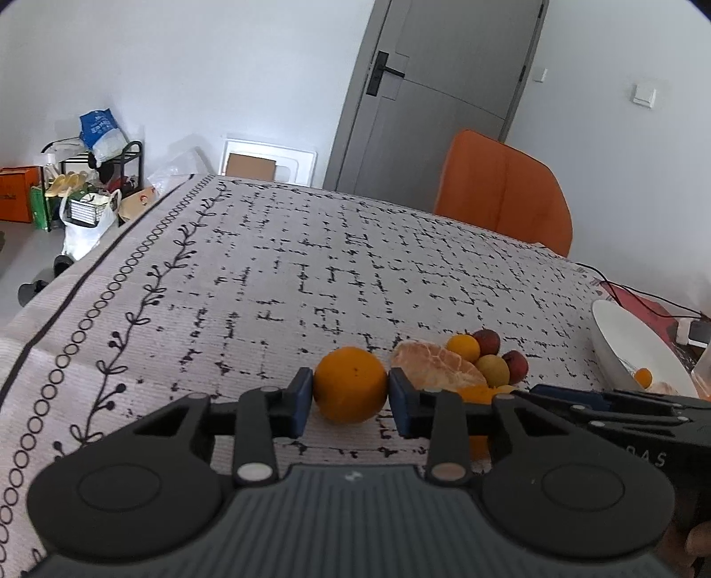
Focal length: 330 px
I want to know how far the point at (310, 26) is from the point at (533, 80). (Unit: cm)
~114.0 cm
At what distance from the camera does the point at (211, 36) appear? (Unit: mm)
~1075 mm
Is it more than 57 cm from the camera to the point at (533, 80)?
Yep
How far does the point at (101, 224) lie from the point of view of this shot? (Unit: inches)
~43.8 in
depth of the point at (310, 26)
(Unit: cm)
~112.4 cm
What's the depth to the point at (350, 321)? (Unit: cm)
~22.5 cm
